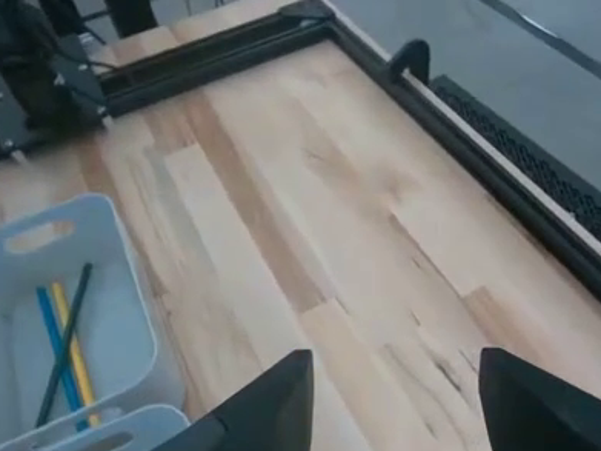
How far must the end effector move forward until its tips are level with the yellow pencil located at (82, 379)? 24.9 centimeters
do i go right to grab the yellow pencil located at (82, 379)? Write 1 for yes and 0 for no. 0
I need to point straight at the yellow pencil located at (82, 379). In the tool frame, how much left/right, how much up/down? left: 22.7 centimeters, down: 16.0 centimeters
